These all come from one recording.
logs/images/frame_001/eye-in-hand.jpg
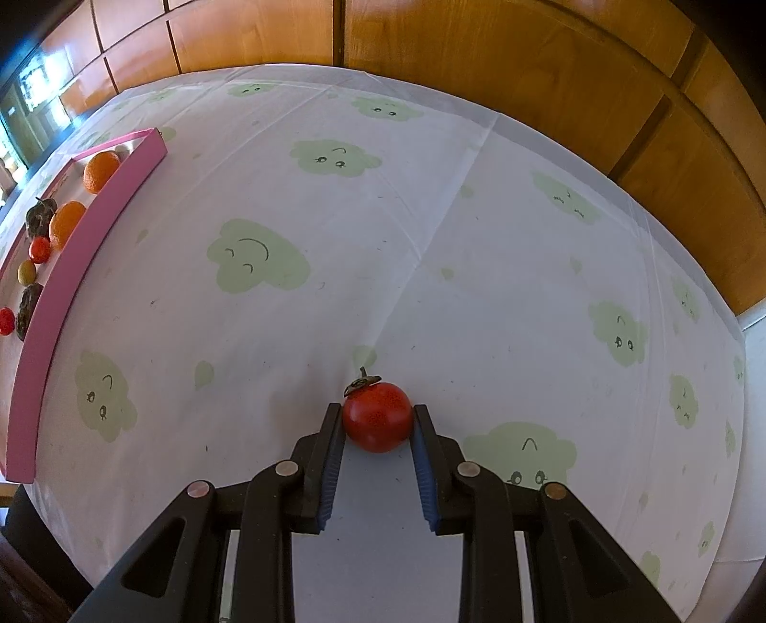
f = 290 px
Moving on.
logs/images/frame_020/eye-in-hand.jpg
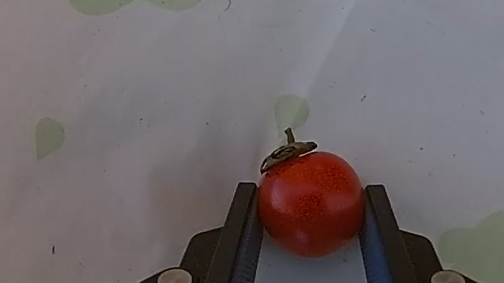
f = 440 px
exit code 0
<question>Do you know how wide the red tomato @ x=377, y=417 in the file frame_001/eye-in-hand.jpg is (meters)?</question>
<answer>0.029 m</answer>
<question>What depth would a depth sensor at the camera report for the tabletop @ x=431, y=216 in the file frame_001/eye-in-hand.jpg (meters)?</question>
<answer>0.164 m</answer>
